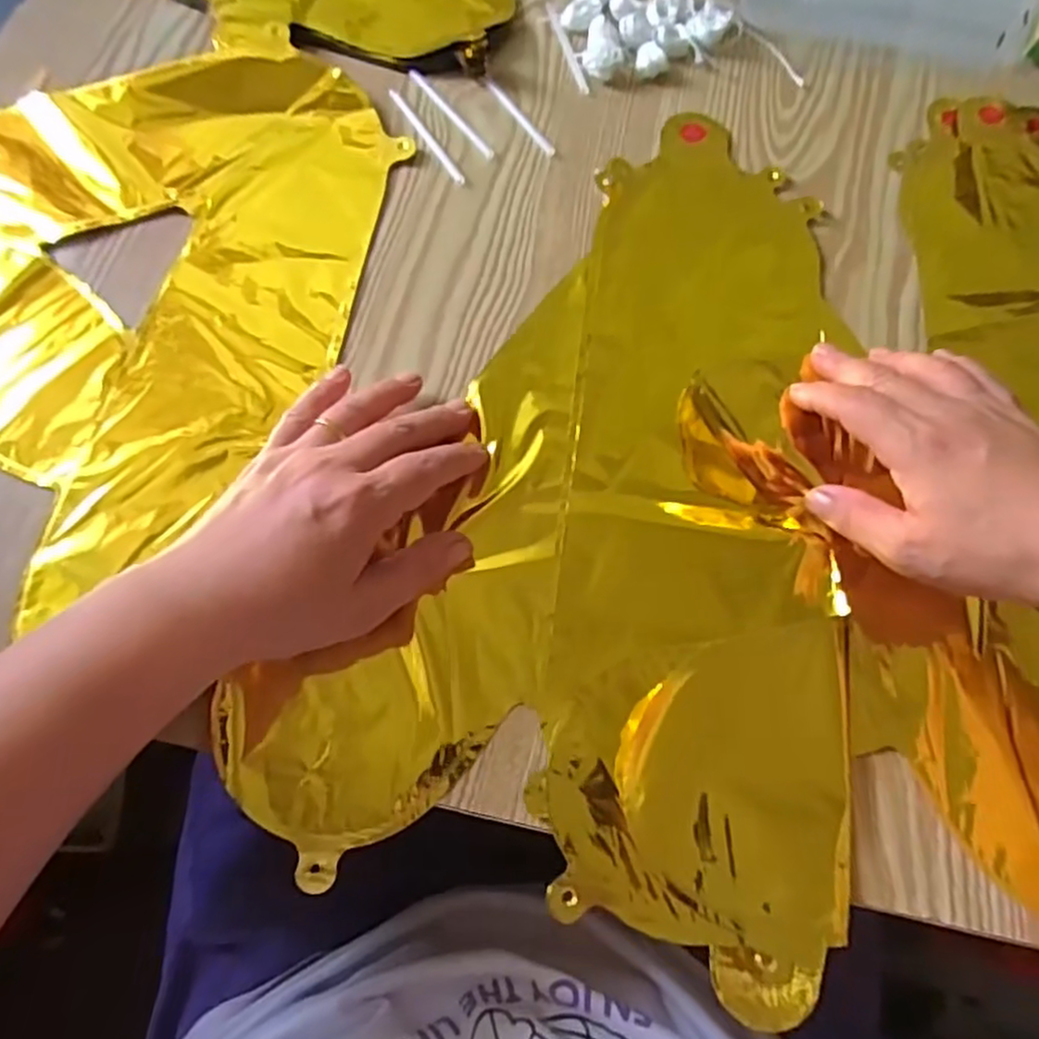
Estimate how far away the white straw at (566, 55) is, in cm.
45.3
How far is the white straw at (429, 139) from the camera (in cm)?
42.0
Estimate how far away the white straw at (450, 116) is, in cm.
42.9
